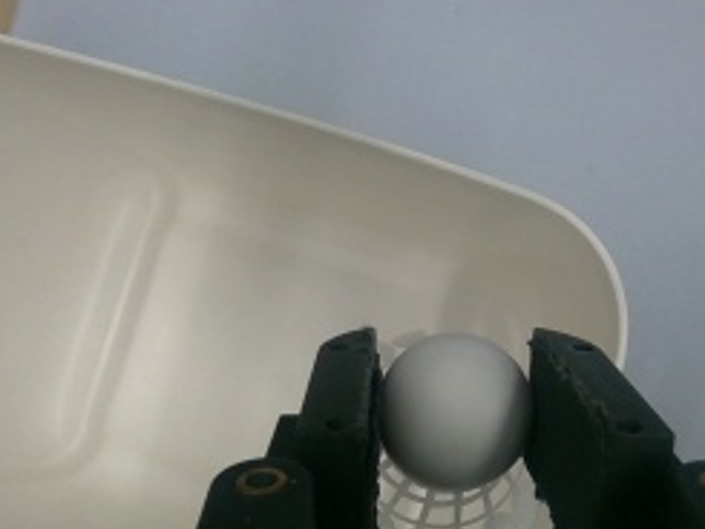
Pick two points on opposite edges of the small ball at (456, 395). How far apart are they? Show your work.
Actual size ≈ 2.5 cm
Endpoints: (456, 334), (456, 487)
Size in the image = 487 − 334 = 153 px
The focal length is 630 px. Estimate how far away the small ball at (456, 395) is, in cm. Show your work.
Distance = focal length × actual size ÷ size in the image = 630 × 2.5 ÷ 153 = 10.3 cm
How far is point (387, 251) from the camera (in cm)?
31.0
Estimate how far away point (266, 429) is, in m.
0.32
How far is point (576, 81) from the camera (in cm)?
30.5
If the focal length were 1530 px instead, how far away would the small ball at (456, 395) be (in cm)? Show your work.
Distance = focal length × actual size ÷ size in the image = 1530 × 2.5 ÷ 153 = 25.0 cm
